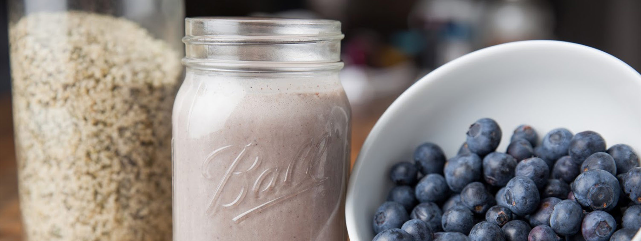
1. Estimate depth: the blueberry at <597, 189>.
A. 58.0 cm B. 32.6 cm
B
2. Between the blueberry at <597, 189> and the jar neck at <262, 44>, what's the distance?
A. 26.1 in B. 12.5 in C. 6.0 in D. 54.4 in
C
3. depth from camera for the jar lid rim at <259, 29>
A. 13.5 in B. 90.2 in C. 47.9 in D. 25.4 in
A
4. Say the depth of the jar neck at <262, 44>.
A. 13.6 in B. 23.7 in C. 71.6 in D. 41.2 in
A
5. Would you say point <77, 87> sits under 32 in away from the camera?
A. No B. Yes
B
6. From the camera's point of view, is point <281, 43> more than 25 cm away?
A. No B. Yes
B
